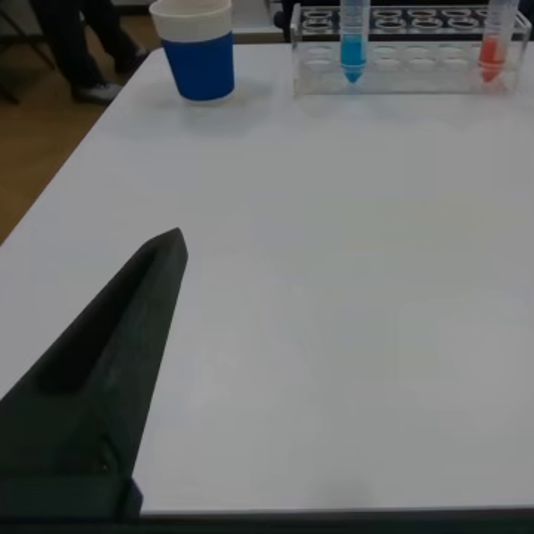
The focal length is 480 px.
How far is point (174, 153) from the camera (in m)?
0.431
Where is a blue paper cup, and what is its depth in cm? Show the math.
Location: (193, 21)
Edges: (165, 52), (232, 49)
Size in pixels = √((232 - 165)² + (52 - 49)²) = 67 px
Physical size ≈ 6.4 cm
Depth = focal length × physical size / size in pixels = 480 × 6.4 / 67 = 45.9 cm
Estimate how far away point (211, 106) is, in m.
0.498
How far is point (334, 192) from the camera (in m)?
0.385
